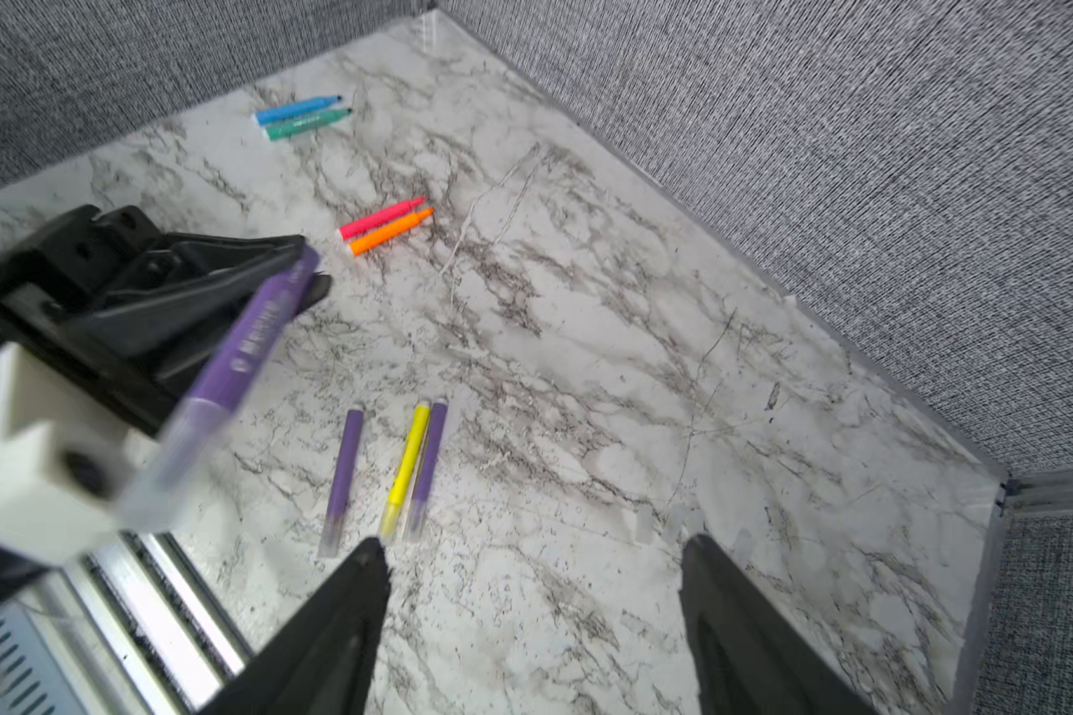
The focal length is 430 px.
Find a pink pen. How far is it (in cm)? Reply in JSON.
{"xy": [395, 211], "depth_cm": 55.4}
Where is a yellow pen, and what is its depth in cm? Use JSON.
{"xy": [416, 433], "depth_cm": 44.0}
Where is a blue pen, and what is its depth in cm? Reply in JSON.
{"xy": [289, 110], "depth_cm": 59.0}
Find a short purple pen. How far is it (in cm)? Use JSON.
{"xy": [345, 470], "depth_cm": 41.3}
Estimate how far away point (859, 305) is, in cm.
60.5
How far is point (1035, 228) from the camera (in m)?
0.45
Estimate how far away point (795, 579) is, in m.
0.47
